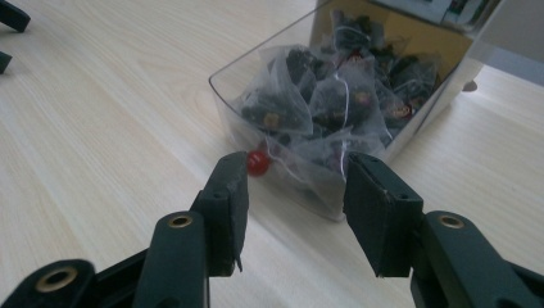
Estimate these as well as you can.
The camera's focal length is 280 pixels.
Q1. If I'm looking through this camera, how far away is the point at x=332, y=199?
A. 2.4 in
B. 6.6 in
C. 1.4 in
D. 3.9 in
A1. B

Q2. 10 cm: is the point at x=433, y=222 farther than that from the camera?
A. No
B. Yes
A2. A

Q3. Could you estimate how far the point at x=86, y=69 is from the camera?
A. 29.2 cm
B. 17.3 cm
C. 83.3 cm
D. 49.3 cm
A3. A

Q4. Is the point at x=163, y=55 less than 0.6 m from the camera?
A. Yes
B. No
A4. A

